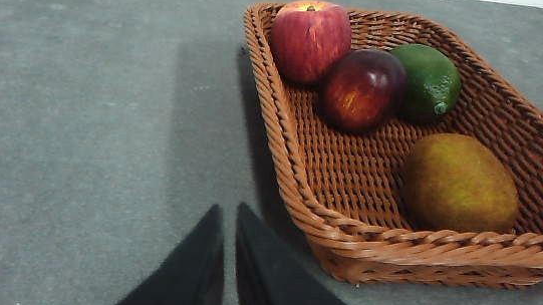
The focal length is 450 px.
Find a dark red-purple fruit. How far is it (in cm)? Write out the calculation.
Location: (363, 88)
Opposite edges: (338, 126), (388, 52)
Span in pixels = sqrt((388 - 338)^2 + (126 - 52)^2) = 89 px
Real span ≈ 6.6 cm
Depth = focal length * real span / span in pixels = 450 * 6.6 / 89 = 33.4 cm
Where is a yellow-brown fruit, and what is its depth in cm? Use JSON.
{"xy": [458, 184], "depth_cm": 25.1}
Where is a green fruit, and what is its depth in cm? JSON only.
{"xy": [426, 78], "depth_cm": 35.0}
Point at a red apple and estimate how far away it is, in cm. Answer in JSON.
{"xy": [311, 38], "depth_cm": 36.4}
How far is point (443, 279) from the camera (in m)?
0.247
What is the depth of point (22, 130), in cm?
32.0
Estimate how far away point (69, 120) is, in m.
0.336
